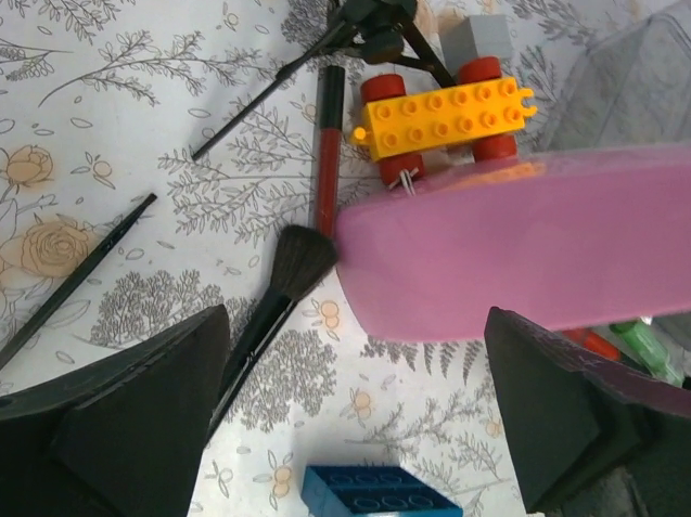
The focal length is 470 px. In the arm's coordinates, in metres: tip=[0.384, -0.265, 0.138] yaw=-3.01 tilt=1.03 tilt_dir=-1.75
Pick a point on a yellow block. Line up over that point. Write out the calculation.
Yellow block: pixel (456, 115)
Spot straight below the gripper: (262, 312)
Error right in the picture ≈ 0.105 m
Error up in the picture ≈ 0.116 m
Picture right, in the arm's axes = (cos(yaw), sin(yaw)) = (cos(-3.01), sin(-3.01)) = (-0.991, -0.131)
Picture up, in the arm's axes = (-sin(yaw), cos(yaw)) = (0.131, -0.991)
Move = error right × picture right + error up × picture up = 0.105 × (-0.991, -0.131) + 0.116 × (0.131, -0.991) = (-0.089, -0.129) m
New position = tip + move = (0.384, -0.265) + (-0.089, -0.129) = (0.295, -0.394) m
Distance to move = √((-0.089)² + (-0.129)²) = 0.157 m
Lined up to begin with (within 0.02 m)? 0.157 ≥ 0.02, so no
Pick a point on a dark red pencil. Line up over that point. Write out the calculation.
Dark red pencil: pixel (332, 75)
Spot straight below the gripper: (262, 312)
Error right in the picture ≈ 0.036 m
Error up in the picture ≈ 0.138 m
Picture right, in the arm's axes = (cos(yaw), sin(yaw)) = (cos(-3.01), sin(-3.01)) = (-0.991, -0.131)
Picture up, in the arm's axes = (-sin(yaw), cos(yaw)) = (0.131, -0.991)
Move = error right × picture right + error up × picture up = 0.036 × (-0.991, -0.131) + 0.138 × (0.131, -0.991) = (-0.018, -0.141) m
New position = tip + move = (0.384, -0.265) + (-0.018, -0.141) = (0.366, -0.406) m
Distance to move = √((-0.018)² + (-0.141)²) = 0.142 m
Lined up to begin with (within 0.02 m)? 0.142 ≥ 0.02, so no
